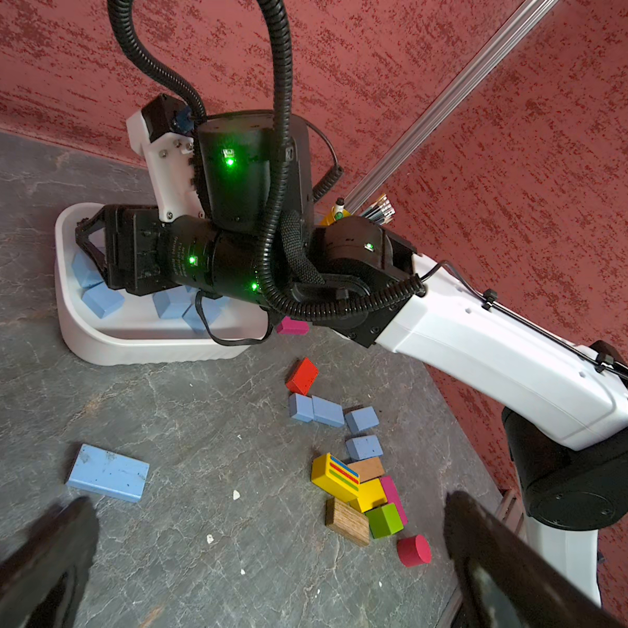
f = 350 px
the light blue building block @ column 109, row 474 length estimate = 6.0 centimeters
